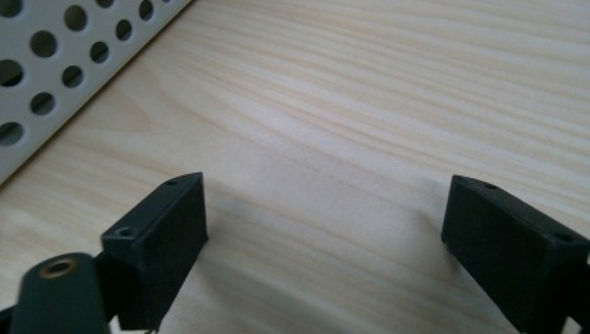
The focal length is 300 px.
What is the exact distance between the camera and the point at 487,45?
0.143 meters

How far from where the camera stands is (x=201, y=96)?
13.4 cm

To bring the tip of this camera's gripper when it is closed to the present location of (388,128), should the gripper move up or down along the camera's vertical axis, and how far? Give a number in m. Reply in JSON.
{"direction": "up", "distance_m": 0.022}

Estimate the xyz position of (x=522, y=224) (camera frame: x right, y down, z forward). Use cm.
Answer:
(4.8, 1.2, 6.3)

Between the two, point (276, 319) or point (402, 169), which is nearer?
point (276, 319)

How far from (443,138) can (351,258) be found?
0.062m

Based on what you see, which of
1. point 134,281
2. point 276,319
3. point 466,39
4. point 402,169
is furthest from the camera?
point 466,39

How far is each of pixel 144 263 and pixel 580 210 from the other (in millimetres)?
143

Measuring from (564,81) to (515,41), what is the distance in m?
0.028

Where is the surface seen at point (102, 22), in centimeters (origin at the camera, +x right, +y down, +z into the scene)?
(-8.5, -6.3, 13.2)

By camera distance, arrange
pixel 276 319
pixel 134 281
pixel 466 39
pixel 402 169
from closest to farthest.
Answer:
pixel 134 281, pixel 276 319, pixel 402 169, pixel 466 39

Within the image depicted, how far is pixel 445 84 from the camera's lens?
0.134m

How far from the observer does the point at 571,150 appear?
0.119 m

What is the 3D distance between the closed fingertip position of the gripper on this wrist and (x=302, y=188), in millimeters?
7

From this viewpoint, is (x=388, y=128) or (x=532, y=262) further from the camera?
(x=388, y=128)

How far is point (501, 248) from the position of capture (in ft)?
0.226

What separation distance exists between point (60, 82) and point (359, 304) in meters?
0.148

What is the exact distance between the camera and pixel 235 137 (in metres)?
0.125

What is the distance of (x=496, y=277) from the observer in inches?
2.80

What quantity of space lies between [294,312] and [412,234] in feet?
0.161

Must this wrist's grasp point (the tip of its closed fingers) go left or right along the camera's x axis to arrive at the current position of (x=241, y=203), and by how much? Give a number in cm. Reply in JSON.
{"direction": "left", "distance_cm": 2.9}

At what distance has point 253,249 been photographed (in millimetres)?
106

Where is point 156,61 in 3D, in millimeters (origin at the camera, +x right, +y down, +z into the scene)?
(-66, -50, 144)

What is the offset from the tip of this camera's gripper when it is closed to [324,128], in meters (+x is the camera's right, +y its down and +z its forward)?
(0.004, -0.022, 0.014)

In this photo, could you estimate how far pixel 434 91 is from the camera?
0.132 m

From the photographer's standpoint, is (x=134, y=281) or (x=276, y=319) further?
(x=276, y=319)

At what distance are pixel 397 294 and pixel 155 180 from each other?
0.098 metres
